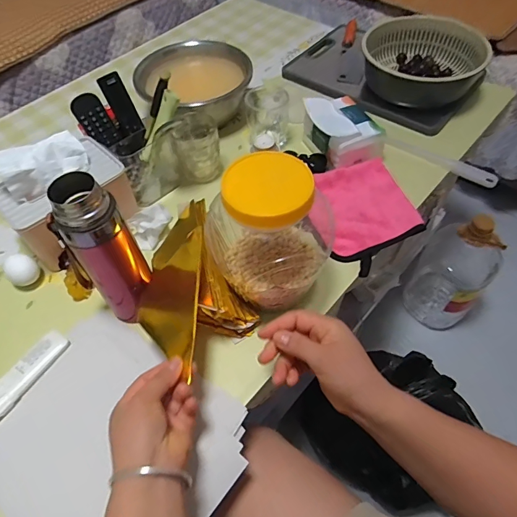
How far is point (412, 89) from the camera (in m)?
0.739
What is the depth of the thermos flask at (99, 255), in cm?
46.1
